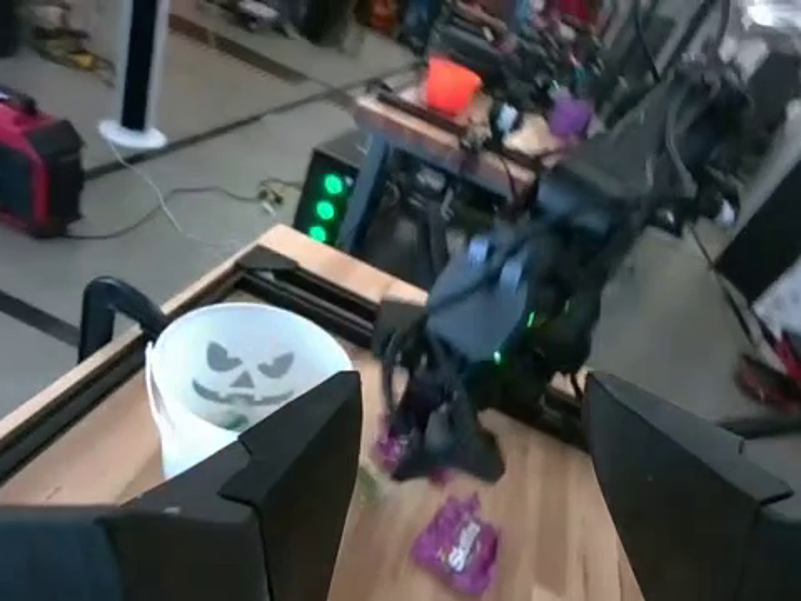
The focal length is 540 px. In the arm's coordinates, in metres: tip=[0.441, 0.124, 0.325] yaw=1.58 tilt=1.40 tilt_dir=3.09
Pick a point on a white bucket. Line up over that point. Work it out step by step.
White bucket: at (234, 384)
Spot straight below the gripper: below the picture
Offset right in the picture ≈ -0.089 m
Offset up in the picture ≈ 0.254 m
Picture right, in the arm's axes = (cos(yaw), sin(yaw)) = (cos(1.58), sin(1.58)) = (-0.009, 1.000)
Picture up, in the arm's axes = (-sin(yaw), cos(yaw)) = (-1.000, -0.009)
Move = offset right × picture right + offset up × picture up = -0.089 × (-0.009, 1.000) + 0.254 × (-1.000, -0.009) = (-0.253, -0.091) m
Target = tip + move = (0.441, 0.124) + (-0.253, -0.091) = (0.188, 0.033) m
Length of the move = √((-0.253)² + (-0.091)²) = 0.269 m
Lined up before moving (within 0.02 m)? 0.269 ≥ 0.02, so no
